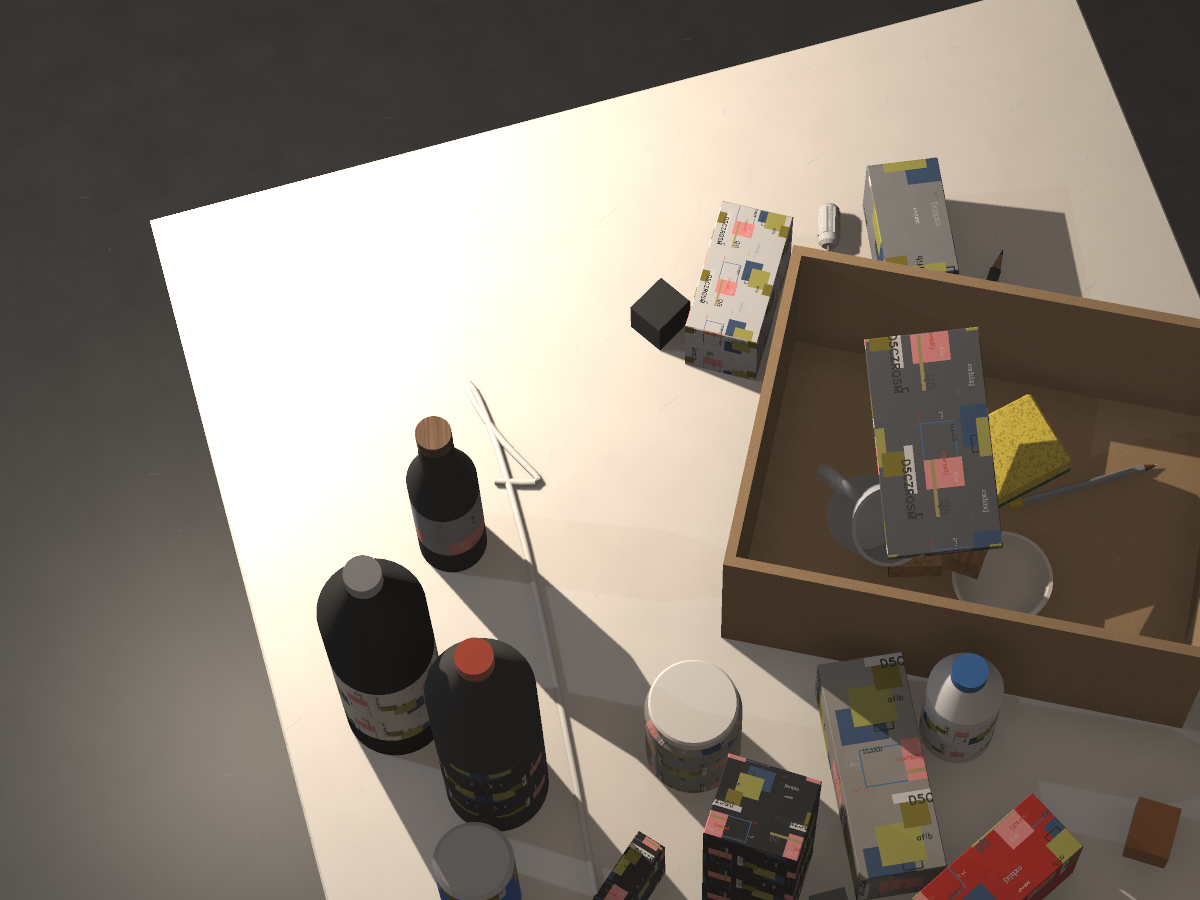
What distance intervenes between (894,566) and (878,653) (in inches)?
3.33

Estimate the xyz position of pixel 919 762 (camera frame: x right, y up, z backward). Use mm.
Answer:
(264, -258, -2531)

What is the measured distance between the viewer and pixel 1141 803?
100.39 inches

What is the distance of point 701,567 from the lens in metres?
2.677

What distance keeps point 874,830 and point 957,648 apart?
169 millimetres

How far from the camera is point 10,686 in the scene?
3392 mm

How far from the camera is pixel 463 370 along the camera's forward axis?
276.0 centimetres

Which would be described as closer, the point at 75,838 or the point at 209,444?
the point at 209,444

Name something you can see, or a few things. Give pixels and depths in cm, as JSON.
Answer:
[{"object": "jar", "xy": [692, 725], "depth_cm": 248.8}, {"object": "box", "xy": [759, 833], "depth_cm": 237.1}]

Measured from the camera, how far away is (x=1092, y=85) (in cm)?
286.3

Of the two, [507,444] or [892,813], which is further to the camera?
[507,444]

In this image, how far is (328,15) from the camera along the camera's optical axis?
3734mm

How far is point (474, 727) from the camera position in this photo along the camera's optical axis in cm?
236.1

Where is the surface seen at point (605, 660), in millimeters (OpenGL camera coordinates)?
(5, -182, -2644)

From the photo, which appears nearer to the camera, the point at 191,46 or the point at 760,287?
the point at 760,287

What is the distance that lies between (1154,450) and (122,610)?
126.3cm

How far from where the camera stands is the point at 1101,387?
2710 millimetres

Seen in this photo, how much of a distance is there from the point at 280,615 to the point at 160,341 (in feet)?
3.149
